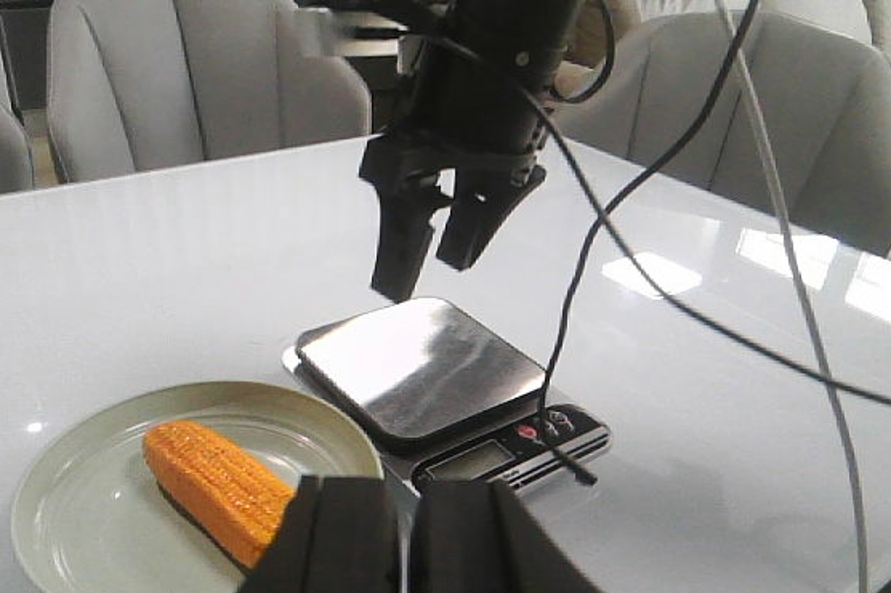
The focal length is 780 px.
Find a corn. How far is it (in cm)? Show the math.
Location: (237, 500)
Opposite edges: (187, 514), (242, 449)
Span in the image = √((242 − 187)² + (514 − 449)²) = 85 px
Actual span ≈ 4.4 cm
Distance from the camera = focal length × actual span ÷ span in the image = 780 × 4.4 ÷ 85 = 40.4 cm
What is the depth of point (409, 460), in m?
0.472
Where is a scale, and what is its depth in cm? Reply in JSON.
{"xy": [444, 396], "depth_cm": 50.8}
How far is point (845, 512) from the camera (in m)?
0.498
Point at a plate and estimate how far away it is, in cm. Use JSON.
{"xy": [98, 537], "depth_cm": 42.4}
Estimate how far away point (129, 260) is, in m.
0.725
